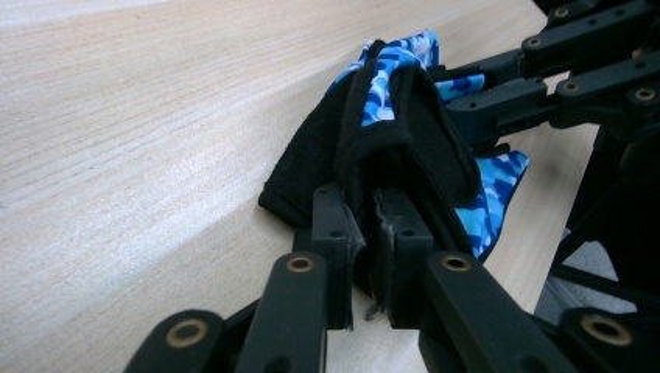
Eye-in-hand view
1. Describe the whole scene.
Two black robotic grippers, one at the bottom and one from the upper right, are at a soft fabric item on a light wood-grain table. The fabric is partly black and partly a camo-like pattern. Past the table's edge on the right it's mostly dark, with a small patch of grey.
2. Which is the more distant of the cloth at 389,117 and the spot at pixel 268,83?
The spot at pixel 268,83
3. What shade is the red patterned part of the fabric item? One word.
Blue
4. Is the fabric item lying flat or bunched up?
It's bunched up and folded over itself.
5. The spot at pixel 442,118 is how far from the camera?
0.123 m
